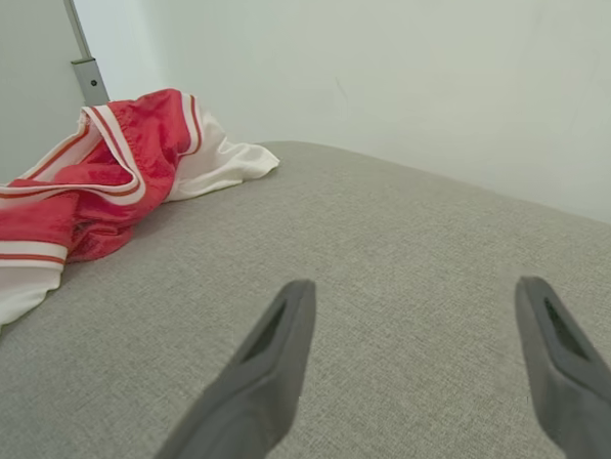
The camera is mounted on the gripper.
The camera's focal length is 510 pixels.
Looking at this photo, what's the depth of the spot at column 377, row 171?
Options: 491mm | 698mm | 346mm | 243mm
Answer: 491mm
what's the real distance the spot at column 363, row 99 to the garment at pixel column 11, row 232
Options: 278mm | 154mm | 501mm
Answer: 501mm
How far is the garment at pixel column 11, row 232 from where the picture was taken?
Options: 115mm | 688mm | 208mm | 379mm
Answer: 379mm
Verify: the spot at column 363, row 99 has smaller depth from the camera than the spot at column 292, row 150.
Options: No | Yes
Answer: No
